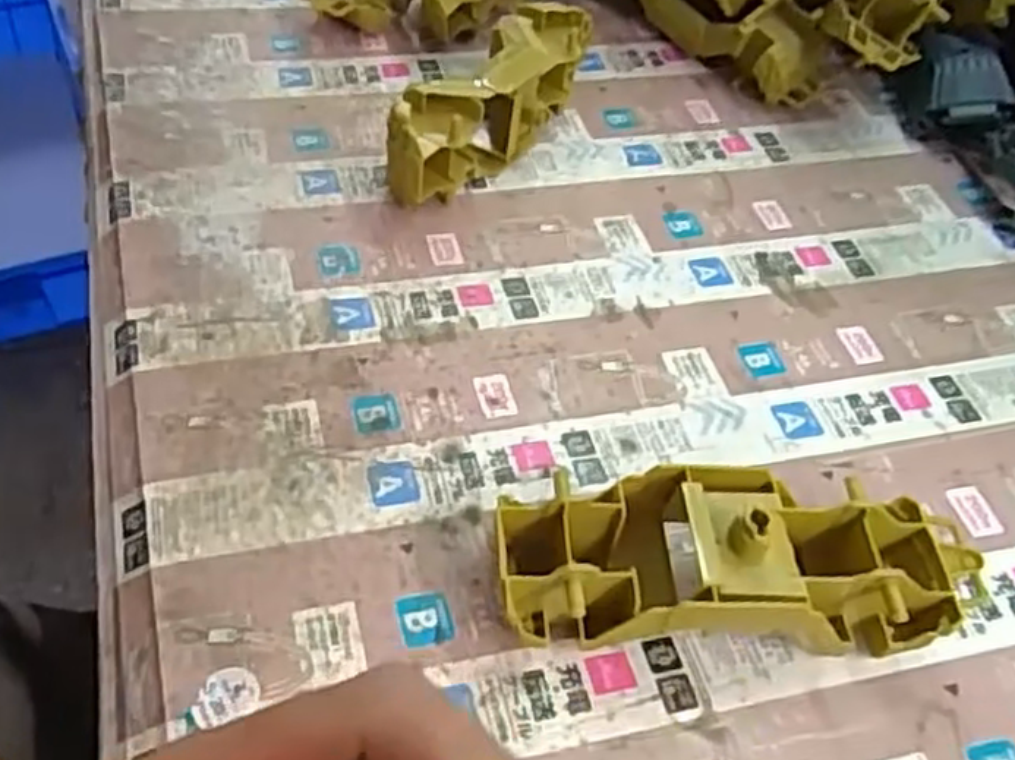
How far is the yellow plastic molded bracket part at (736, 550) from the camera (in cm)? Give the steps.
Edges: (494, 550), (981, 568)
True span ≈ 18.3 cm
Span in the image = √((981 − 494)² + (568 − 550)²) = 487 px
Focal length ≈ 980 px
Distance from the camera = focal length × true span / span in the image = 980 × 18.3 / 487 = 36.8 cm
